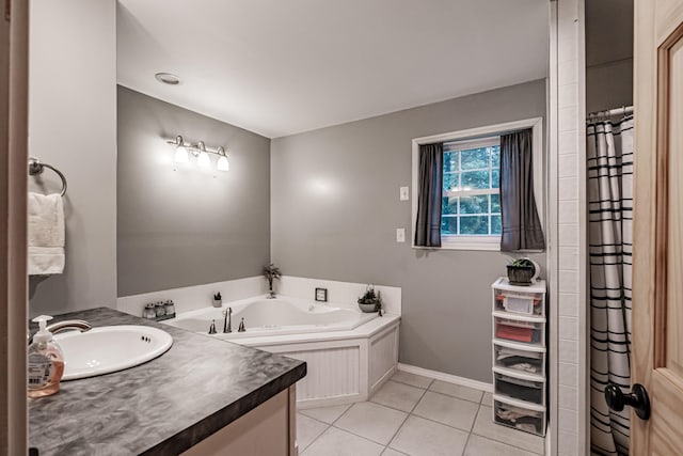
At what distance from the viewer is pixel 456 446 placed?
2016mm

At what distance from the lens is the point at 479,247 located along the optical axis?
107 inches

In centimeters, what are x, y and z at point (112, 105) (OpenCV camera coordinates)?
(-117, -63, 166)

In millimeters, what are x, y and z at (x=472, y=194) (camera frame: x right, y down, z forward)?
(1156, -293, 2873)

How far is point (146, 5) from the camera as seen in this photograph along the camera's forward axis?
1.72 m

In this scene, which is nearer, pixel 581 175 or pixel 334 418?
pixel 581 175

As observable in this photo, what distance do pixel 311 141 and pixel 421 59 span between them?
68.0 inches

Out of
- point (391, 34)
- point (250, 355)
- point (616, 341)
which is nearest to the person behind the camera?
point (250, 355)

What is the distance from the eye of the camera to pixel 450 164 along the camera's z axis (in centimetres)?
299

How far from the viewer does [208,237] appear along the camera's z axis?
3.29m

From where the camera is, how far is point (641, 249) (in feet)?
2.55

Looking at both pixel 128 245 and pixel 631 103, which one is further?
pixel 128 245

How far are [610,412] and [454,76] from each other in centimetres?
227

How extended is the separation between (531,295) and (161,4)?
109 inches

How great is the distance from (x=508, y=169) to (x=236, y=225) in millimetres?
2716

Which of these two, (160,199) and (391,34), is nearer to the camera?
(391,34)

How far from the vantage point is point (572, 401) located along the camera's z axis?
5.07 feet

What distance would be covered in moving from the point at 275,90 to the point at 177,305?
6.98ft

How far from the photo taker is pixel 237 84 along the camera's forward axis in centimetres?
263

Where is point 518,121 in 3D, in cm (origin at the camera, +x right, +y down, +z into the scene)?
(139, -84, 255)

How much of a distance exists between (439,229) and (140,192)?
8.48 feet

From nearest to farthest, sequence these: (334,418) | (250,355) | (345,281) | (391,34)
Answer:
(250,355), (391,34), (334,418), (345,281)

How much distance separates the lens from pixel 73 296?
150 cm
